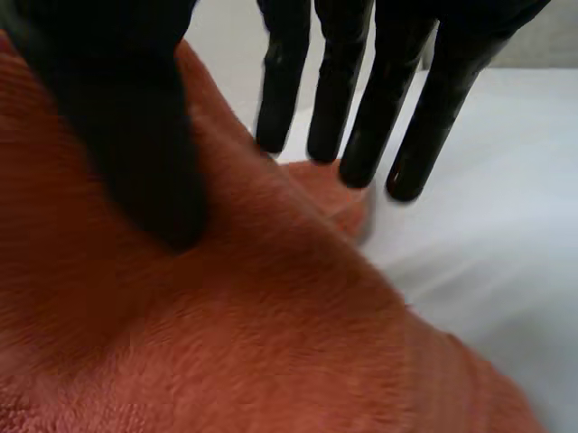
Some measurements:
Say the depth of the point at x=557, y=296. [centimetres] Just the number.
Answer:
20.4
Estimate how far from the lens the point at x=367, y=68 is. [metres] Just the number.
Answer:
0.774
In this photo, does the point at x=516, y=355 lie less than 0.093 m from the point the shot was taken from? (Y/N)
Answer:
N.
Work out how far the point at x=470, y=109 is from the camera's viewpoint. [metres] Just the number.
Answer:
0.494
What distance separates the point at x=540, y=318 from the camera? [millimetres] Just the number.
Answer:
196
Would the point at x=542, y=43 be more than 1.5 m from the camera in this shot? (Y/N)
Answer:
N.
